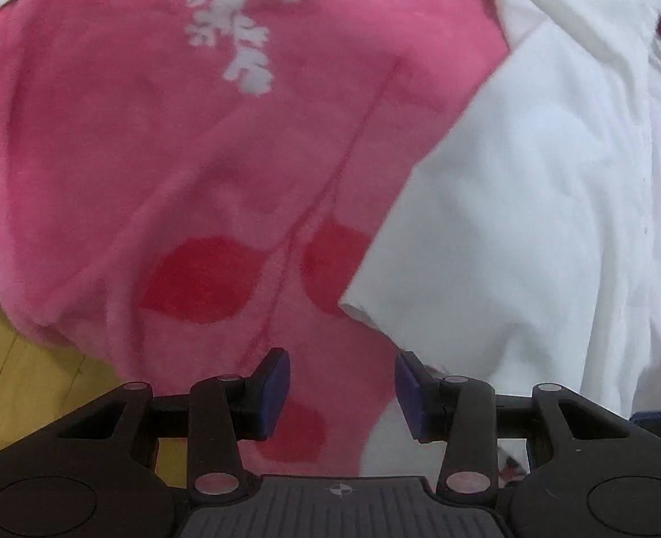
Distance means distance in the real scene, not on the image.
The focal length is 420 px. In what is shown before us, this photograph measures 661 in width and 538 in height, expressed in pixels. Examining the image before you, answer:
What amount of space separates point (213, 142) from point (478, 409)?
6.64 inches

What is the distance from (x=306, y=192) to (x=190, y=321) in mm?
82

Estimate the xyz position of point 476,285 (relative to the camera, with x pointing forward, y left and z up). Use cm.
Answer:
(18.7, -6.7, -0.8)

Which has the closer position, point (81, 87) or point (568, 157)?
point (81, 87)

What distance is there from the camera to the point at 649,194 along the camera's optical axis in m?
0.277

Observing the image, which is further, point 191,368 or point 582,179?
point 582,179

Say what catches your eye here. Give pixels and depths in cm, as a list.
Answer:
- pink blanket [142,130]: 18.5 cm
- white shirt [568,204]: 23.2 cm

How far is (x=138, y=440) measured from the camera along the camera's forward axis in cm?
7.3

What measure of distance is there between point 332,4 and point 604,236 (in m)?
0.237

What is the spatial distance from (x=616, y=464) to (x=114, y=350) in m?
0.184

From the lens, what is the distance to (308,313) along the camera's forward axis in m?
0.191

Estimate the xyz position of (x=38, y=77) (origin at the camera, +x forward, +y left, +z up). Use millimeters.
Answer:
(172, 160, 103)

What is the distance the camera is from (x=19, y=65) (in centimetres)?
16.9

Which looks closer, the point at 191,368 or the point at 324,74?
the point at 191,368

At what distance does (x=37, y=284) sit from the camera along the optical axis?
0.544ft

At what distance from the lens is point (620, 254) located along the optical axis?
24.3cm

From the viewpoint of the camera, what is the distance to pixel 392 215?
19.9 centimetres

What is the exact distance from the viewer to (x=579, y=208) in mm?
237
